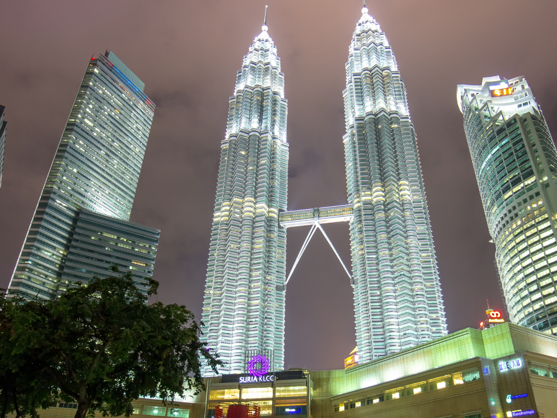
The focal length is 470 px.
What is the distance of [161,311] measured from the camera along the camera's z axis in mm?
47621

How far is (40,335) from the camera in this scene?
1602 inches

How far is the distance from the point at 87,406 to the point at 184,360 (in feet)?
30.2

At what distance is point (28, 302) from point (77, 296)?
24.5ft

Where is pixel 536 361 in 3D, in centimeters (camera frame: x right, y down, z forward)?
(4377, 2595, 7679)

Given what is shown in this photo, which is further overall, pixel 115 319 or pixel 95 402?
pixel 95 402

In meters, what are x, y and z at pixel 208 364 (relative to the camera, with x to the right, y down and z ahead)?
(-7.51, 16.77, 51.36)

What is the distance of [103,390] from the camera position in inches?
1723

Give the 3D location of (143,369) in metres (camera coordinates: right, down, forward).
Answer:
(-12.63, 15.11, 45.16)

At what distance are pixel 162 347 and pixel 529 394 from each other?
61.0 meters

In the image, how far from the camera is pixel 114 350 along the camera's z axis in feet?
134

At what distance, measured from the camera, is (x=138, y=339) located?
42442 mm

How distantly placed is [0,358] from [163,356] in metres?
13.9

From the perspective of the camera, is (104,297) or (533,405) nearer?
(104,297)

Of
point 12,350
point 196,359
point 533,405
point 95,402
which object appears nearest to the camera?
point 12,350

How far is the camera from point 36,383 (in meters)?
43.9

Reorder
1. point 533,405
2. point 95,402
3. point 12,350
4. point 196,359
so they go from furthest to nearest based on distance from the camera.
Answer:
point 533,405
point 95,402
point 196,359
point 12,350

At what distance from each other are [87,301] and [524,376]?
68249 millimetres

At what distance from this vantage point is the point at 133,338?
139ft

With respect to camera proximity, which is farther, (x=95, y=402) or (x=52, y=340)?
(x=95, y=402)

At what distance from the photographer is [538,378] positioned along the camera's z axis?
7508cm

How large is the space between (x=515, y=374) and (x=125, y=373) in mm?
64253

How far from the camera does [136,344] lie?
41.7m
